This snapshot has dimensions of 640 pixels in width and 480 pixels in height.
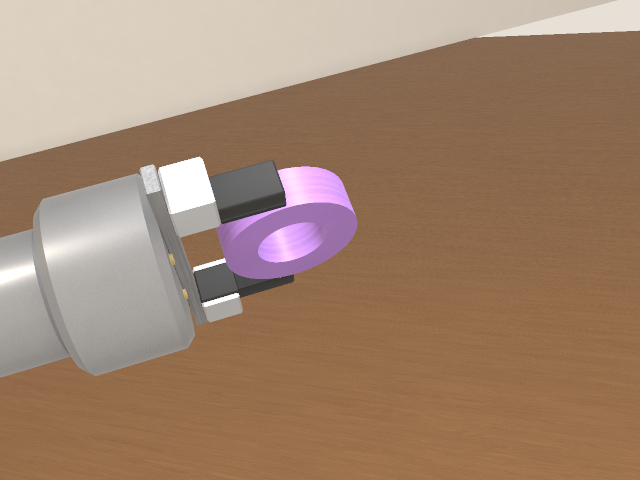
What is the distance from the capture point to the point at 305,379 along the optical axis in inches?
73.75

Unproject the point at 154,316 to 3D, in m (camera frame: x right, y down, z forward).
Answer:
(-0.066, 0.030, 0.317)

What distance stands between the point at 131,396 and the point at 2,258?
1661 mm

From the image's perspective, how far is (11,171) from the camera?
347.7cm

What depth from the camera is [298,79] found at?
4.06 metres

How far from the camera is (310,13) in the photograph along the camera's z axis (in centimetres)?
395.3

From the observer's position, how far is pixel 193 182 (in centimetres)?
30.9

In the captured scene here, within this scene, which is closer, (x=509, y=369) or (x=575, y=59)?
(x=509, y=369)

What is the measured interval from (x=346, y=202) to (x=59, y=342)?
0.438 feet

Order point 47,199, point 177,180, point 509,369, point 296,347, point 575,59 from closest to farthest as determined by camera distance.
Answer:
point 177,180 < point 47,199 < point 509,369 < point 296,347 < point 575,59

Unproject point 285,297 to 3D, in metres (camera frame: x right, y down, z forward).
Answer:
(-0.096, 0.160, 2.216)

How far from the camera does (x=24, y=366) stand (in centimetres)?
33.2

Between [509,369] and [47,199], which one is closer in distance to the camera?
[47,199]

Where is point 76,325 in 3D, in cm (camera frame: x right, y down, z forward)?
(-9.5, 3.3, 31.0)

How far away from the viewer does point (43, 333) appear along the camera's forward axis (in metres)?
0.32

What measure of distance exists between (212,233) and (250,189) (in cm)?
234.8

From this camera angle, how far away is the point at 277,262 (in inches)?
14.41

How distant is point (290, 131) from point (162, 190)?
316.5cm

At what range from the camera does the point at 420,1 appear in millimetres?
4173

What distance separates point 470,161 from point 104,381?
5.066 feet

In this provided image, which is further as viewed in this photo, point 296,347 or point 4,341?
point 296,347

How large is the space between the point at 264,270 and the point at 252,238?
0.105 ft

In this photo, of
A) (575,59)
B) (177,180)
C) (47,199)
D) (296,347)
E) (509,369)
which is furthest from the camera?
(575,59)
